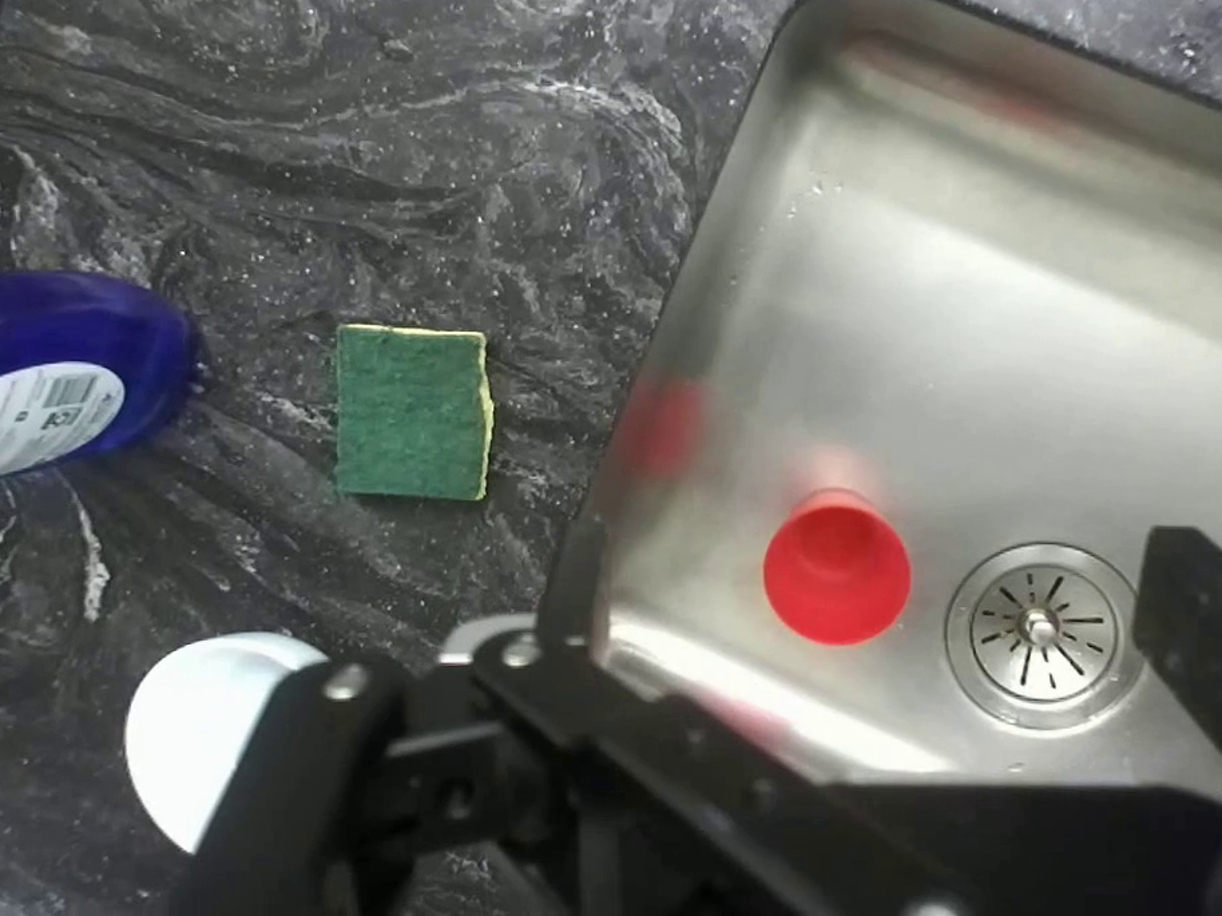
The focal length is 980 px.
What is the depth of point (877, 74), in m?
0.52
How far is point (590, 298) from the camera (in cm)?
44.9
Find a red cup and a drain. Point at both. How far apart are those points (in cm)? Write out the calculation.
Red cup: pixel (834, 570), depth ≈ 59.6 cm
Drain: pixel (1042, 653), depth ≈ 60.5 cm
Gap across the image ≈ 13.9 cm
Depth gap = 60.5 − 59.6 = 0.9 cm
Total distance = √(gap across the image² + depth gap²) = √(13.9² + 0.9²) = 13.9 cm
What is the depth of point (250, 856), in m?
0.08
